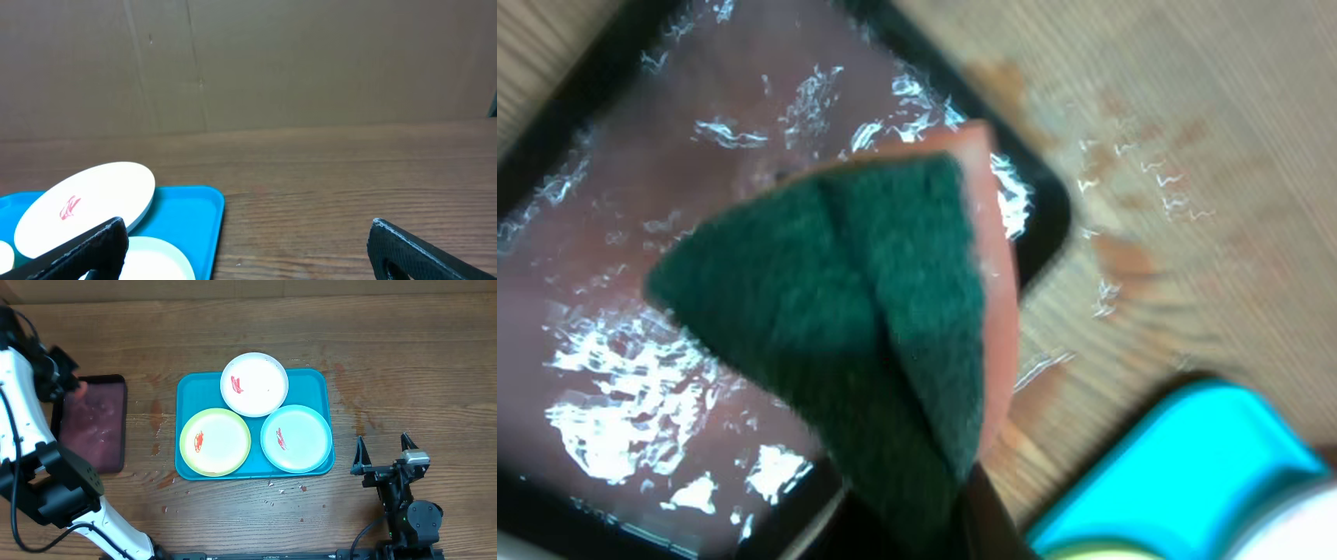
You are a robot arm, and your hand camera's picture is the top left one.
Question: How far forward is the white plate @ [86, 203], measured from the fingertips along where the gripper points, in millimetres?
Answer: 248 mm

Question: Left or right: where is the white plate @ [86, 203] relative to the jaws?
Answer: left

